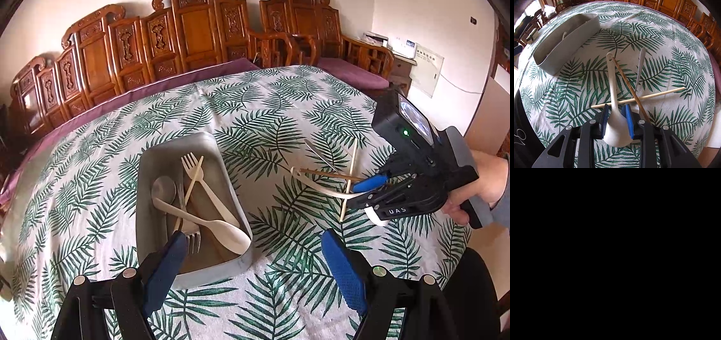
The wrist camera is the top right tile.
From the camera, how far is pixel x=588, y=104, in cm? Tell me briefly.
Pixel x=588, y=104 lies at roughly 13.2 cm from the camera.
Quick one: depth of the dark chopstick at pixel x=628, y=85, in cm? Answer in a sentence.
The estimated depth of the dark chopstick at pixel x=628, y=85 from the camera is 13.6 cm.
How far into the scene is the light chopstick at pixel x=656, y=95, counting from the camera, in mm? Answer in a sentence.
The distance from the camera to the light chopstick at pixel x=656, y=95 is 133 mm.
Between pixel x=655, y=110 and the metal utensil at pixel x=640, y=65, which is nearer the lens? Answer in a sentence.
Comparing how far the metal utensil at pixel x=640, y=65 and pixel x=655, y=110 are from the camera, the nearer is pixel x=655, y=110.
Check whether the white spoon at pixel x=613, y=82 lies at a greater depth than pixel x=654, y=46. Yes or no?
no
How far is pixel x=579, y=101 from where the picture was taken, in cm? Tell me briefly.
Pixel x=579, y=101 is at a depth of 13.4 cm.
